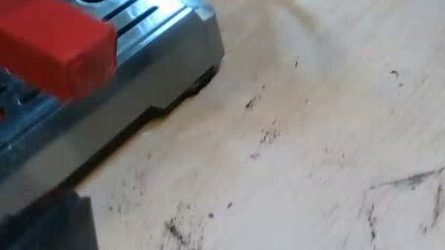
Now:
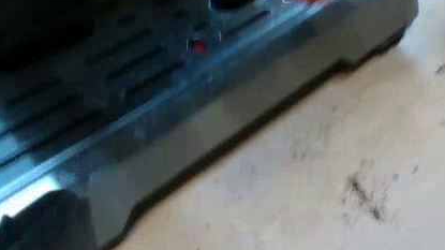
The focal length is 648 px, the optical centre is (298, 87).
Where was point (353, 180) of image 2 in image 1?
[170, 226]
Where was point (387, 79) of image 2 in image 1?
[199, 120]
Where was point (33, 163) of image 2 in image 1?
out of view
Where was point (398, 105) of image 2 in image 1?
[210, 144]
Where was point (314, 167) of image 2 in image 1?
[131, 218]
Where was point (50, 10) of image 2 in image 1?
out of view
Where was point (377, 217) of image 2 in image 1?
out of view
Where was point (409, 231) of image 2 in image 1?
out of view
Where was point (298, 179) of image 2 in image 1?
[115, 232]
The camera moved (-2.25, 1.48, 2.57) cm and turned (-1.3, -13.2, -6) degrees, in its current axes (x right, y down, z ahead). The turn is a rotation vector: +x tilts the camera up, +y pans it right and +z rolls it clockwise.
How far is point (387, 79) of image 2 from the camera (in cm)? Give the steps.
Same point in image 1: (199, 120)
Lens distortion: small
With the camera's turn undone = (199, 120) rotated by (1.3, 13.2, 6) degrees = (347, 102)
Disparity in x = 347 - 387 = -40 px
Pixels from centre = 347 - 298 = 49 px
Depth = (focal length * move right - pixels from centre * move ahead) / disparity = (648 * (-2.25) - 49 * 2.57) / (-40) = (-1458 - 125.93) / (-40) = -1583.93 / (-40) = 39.6 cm
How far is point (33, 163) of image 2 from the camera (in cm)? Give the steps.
Same point in image 1: out of view, so can't triangulate
Depth by eye ~ 26.9 cm
